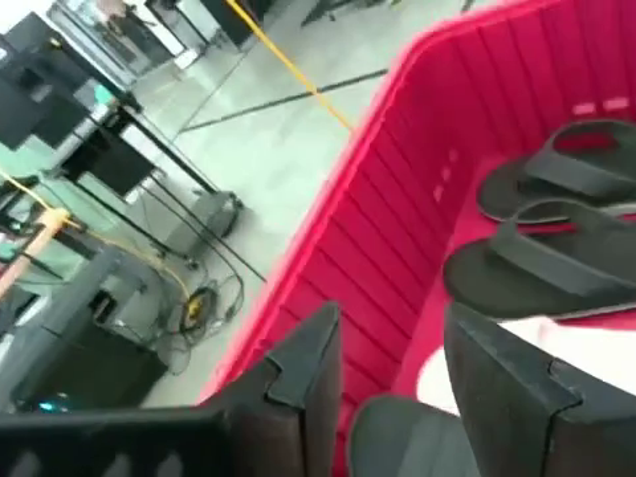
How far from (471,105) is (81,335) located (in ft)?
6.769

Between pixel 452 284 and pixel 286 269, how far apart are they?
20.6 cm

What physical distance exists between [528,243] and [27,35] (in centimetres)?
246.4

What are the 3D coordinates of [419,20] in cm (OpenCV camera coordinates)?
(72.4, -155.4, 300.7)

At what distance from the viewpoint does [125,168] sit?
2.606 metres

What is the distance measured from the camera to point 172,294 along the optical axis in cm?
261.0

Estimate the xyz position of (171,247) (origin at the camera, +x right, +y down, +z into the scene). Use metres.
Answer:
(-0.907, 0.054, 2.751)

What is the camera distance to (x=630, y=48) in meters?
0.390

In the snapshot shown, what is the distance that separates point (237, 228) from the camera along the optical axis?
271.4 cm

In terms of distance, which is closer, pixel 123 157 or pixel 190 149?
pixel 123 157

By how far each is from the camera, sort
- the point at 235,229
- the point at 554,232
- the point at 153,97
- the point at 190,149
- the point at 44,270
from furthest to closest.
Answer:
the point at 153,97
the point at 190,149
the point at 235,229
the point at 44,270
the point at 554,232

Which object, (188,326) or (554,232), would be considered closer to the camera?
(554,232)

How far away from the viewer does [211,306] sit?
234.8 cm

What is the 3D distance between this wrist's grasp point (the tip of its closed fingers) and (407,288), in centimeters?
38.3

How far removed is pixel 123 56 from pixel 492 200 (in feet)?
20.689

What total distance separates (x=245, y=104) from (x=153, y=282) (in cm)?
209.9

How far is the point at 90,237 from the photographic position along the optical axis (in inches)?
88.36

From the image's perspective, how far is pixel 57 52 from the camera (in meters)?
2.135

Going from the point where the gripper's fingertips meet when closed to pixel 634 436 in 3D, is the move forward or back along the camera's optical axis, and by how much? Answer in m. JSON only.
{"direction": "back", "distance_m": 0.066}

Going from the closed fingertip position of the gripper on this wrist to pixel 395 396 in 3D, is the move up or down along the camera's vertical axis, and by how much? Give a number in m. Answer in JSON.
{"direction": "down", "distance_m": 0.103}

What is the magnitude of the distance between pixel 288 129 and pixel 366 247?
286.4 cm

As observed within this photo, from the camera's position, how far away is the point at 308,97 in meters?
3.315

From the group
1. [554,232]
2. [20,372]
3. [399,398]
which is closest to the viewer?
[399,398]

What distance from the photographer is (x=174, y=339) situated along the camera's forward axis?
236.4 centimetres

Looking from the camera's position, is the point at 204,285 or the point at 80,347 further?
the point at 204,285

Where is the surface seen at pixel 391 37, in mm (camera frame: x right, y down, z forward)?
(539, -1464, 3096)

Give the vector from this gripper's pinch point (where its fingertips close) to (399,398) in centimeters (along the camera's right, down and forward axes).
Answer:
(4.4, 10.3, 21.8)
